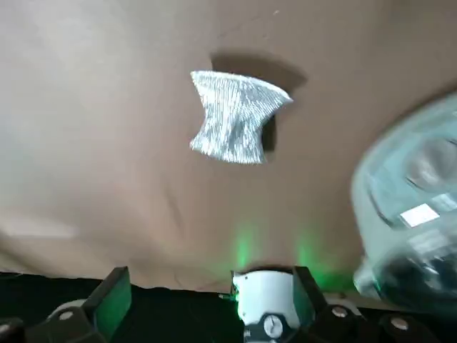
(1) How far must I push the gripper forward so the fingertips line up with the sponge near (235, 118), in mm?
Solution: That'd be 131mm.
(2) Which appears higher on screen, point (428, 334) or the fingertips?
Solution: In the image, the fingertips appear higher than point (428, 334).
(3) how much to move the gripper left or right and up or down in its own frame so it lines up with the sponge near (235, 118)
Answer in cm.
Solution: It's 1.5cm right and 9.3cm up.
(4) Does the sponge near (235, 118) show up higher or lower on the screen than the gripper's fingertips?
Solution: In the picture, the sponge near (235, 118) appears higher than the gripper's fingertips.
